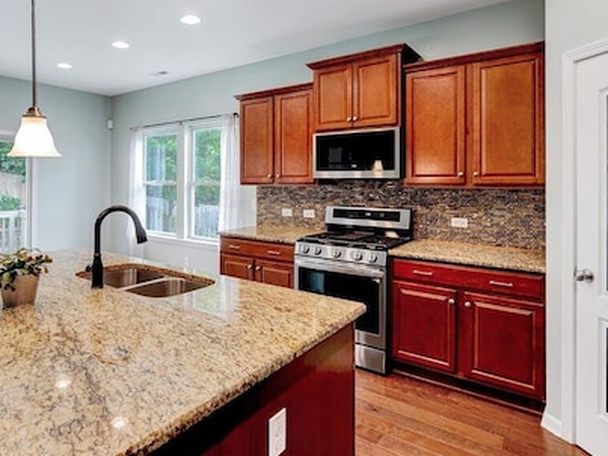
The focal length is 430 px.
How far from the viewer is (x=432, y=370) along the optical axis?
323cm

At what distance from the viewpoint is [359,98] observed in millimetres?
3517

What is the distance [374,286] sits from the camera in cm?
324

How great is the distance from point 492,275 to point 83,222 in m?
5.23

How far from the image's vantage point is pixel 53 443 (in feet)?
2.41

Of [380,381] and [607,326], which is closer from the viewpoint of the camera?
[607,326]

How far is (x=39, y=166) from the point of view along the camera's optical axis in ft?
16.9

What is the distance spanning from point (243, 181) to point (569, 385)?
119 inches

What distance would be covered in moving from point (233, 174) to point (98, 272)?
10.0ft

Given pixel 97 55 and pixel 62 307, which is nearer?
pixel 62 307

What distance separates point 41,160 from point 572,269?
5.62 meters

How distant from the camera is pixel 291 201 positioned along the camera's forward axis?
14.5 feet

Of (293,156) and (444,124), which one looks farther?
(293,156)

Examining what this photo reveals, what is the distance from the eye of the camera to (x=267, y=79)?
450cm

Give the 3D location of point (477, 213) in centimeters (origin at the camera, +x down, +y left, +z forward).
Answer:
(-13, -130, 352)

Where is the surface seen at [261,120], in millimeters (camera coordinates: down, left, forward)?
(-1088, 435, 4193)

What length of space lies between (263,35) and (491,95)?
76.1 inches

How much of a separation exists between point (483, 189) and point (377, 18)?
5.15 ft

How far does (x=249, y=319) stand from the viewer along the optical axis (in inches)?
58.3

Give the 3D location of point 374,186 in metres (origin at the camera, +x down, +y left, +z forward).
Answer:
(-0.38, -0.60, 3.91)

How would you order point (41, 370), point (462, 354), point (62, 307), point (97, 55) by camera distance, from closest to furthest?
point (41, 370), point (62, 307), point (462, 354), point (97, 55)

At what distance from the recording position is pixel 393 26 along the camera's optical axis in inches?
143

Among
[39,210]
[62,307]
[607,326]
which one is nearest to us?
[62,307]
